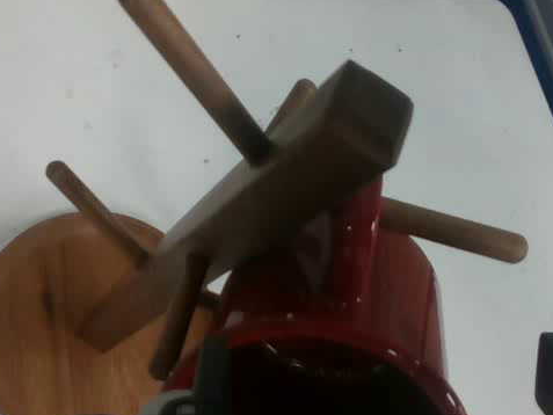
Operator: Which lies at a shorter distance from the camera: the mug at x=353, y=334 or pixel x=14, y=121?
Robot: the mug at x=353, y=334
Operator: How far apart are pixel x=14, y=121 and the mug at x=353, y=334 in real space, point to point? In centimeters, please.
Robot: 34.7 cm
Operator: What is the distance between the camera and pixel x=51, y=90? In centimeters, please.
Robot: 48.9 cm
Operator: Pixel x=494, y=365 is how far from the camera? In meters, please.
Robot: 0.579 m
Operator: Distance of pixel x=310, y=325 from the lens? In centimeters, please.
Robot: 20.0 cm
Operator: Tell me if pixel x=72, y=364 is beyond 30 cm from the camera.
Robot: yes
